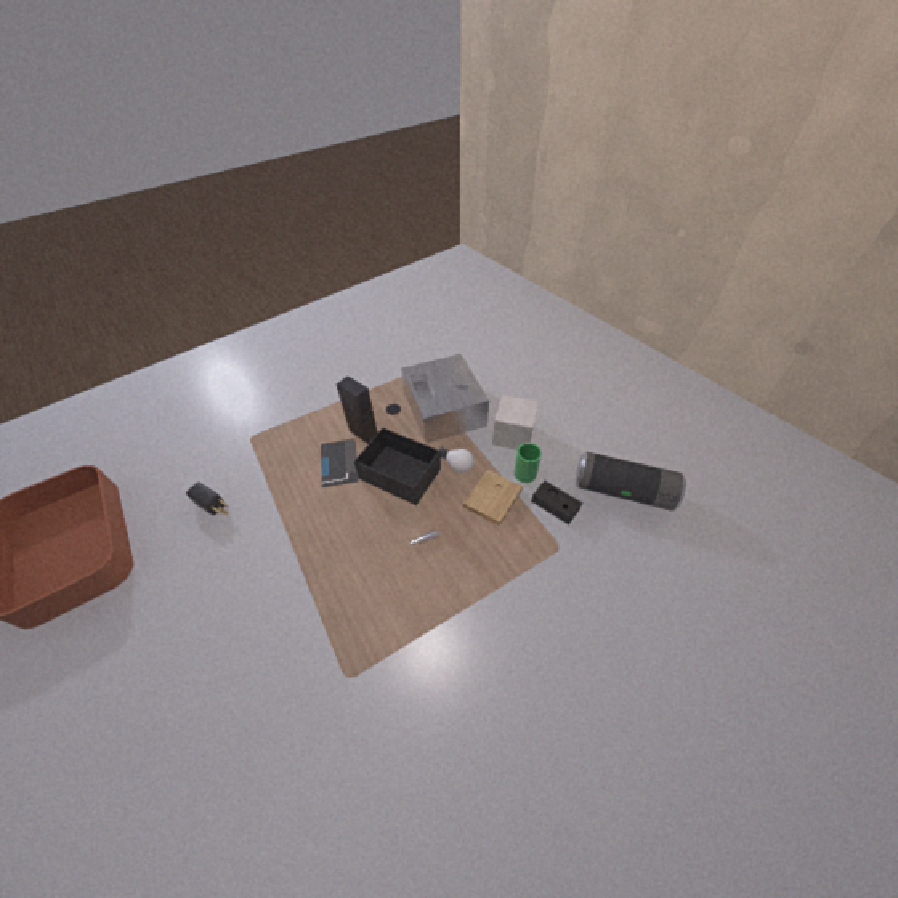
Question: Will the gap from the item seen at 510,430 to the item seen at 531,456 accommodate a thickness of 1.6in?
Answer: nope

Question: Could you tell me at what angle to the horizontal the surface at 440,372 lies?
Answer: 0 deg

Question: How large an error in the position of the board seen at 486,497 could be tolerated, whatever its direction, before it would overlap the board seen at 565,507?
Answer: 0.7in

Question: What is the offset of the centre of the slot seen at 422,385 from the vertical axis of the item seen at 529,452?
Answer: 8.0in

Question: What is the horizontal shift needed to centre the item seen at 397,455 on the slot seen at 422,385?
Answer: 5.3in

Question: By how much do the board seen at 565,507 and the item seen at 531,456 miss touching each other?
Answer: 0.6in

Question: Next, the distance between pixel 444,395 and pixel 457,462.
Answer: 4.5in

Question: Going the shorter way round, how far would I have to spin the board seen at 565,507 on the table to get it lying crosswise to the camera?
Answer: 39 deg

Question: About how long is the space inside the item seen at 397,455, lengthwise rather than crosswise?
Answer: 3.8in

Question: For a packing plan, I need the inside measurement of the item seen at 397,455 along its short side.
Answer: 2.7in

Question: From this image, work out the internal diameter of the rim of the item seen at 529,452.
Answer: 1.2in

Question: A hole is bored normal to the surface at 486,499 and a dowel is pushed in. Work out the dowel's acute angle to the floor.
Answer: 89 deg

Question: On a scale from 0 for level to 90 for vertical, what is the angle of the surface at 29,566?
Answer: 0 deg

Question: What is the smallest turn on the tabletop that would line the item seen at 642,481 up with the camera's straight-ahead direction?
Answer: 71 deg

